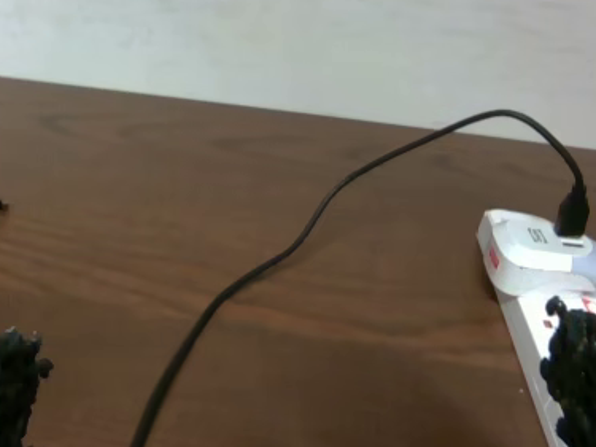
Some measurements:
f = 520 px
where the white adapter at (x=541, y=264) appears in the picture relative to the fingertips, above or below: Above.
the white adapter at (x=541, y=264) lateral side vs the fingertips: Right.
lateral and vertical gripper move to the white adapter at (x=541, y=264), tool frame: 16 cm right, then 10 cm down.
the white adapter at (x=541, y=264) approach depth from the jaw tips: 19 cm.
